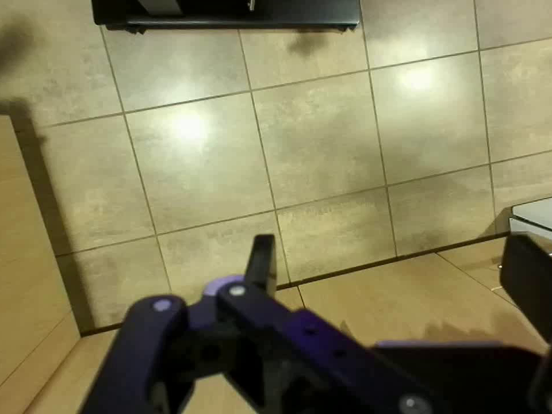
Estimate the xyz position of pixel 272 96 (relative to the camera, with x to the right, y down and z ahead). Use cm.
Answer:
(-0.9, -31.5, 121.1)

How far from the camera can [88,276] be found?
1259mm

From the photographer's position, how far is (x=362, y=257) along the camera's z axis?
1290 millimetres

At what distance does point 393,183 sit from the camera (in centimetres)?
126.4

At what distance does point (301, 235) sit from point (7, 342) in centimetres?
74.0

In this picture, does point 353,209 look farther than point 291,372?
Yes

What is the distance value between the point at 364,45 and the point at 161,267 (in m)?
0.873

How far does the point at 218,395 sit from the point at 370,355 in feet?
2.574

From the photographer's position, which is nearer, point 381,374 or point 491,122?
point 381,374

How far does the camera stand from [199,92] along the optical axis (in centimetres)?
120.0

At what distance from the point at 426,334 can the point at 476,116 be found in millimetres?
759

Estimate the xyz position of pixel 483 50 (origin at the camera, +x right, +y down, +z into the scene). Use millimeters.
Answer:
(624, -470, 1220)

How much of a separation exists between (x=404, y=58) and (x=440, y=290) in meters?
0.681

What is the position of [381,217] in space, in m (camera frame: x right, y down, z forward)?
(0.325, 0.031, 1.275)

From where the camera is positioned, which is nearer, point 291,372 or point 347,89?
point 291,372

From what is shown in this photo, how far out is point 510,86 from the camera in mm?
1242

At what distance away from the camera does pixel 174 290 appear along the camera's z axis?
4.203ft

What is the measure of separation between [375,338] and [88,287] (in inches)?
33.44

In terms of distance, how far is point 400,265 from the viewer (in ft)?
3.769

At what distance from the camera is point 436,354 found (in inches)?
3.66

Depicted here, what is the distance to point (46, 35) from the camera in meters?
1.156
